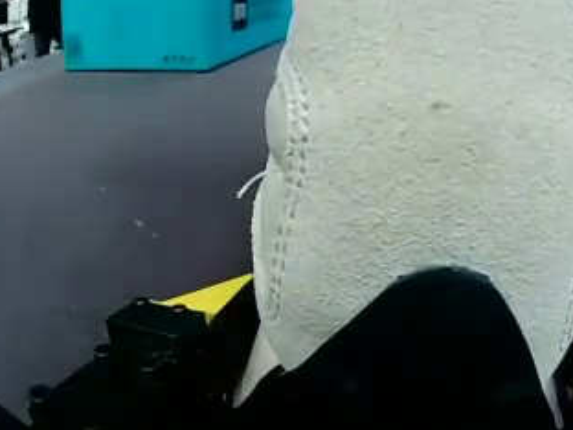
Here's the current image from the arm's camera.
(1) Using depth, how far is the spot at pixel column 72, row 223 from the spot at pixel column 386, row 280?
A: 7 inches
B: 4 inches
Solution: A
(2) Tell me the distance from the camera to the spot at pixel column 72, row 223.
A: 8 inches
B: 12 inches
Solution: A
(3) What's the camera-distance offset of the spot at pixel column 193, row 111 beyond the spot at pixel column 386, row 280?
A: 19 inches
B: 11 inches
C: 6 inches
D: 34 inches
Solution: B
